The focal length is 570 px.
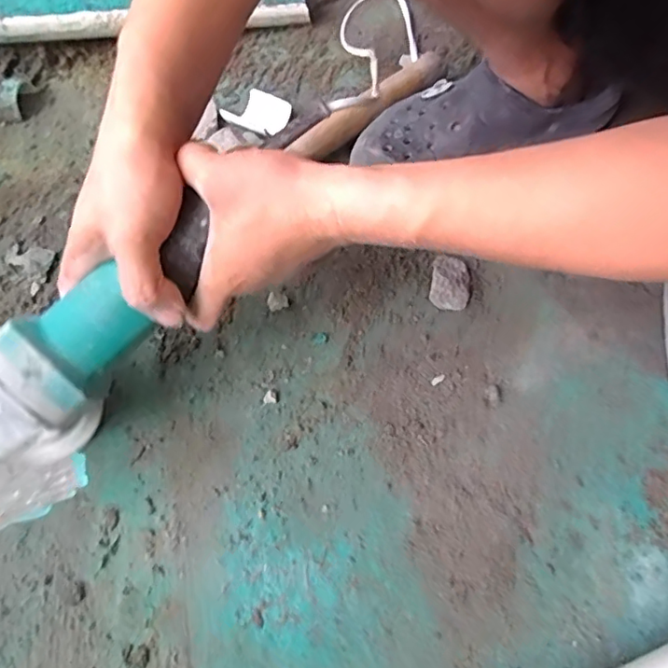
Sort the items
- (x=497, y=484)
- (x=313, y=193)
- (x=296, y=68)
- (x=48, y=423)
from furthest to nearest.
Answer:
(x=296, y=68) > (x=497, y=484) > (x=48, y=423) > (x=313, y=193)

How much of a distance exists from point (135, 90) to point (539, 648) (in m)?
0.405

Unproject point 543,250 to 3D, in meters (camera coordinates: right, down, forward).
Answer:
(0.106, -0.042, 0.286)

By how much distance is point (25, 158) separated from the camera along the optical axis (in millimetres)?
579

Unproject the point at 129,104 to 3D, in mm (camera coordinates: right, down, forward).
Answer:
(-113, -126, 312)

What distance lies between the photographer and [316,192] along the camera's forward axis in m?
0.311

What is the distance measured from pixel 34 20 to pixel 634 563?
75.0 cm

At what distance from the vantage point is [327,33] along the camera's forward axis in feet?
2.160

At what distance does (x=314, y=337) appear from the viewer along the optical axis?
46.4 centimetres

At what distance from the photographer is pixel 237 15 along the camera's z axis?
1.131 feet

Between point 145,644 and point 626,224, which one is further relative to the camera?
point 145,644

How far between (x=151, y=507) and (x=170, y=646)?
0.297 feet

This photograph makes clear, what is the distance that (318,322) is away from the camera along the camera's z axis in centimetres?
47.5

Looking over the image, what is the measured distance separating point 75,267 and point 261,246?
122 mm

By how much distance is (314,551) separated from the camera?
0.382m

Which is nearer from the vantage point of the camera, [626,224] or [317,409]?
[626,224]

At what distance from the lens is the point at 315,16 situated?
2.210 ft

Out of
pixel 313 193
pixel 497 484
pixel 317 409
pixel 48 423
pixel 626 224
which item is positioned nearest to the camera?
pixel 626 224

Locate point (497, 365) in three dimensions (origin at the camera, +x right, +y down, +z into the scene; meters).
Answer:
(0.129, 0.025, 0.447)

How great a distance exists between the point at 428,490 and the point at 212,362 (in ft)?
0.642

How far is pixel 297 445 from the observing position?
419 mm

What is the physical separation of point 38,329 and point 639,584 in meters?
0.410

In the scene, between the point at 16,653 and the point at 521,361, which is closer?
the point at 16,653
